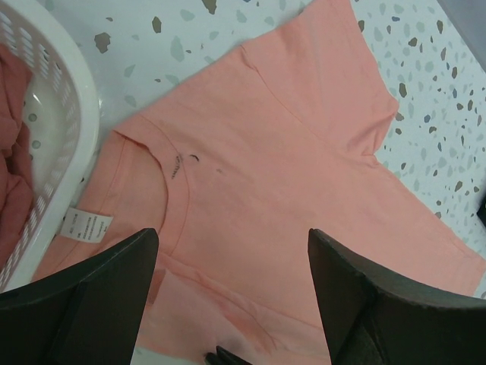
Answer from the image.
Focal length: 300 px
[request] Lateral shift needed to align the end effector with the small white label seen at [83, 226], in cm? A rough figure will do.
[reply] Left by 13 cm
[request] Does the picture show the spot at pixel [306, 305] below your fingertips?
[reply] Yes
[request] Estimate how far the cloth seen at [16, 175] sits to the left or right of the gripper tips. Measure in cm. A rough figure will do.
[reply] Left by 16 cm
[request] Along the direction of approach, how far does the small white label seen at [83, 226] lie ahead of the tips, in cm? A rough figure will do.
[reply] 6 cm
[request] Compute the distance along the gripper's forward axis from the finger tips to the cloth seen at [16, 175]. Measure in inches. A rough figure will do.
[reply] 3 in
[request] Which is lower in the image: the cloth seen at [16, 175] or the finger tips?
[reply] The finger tips
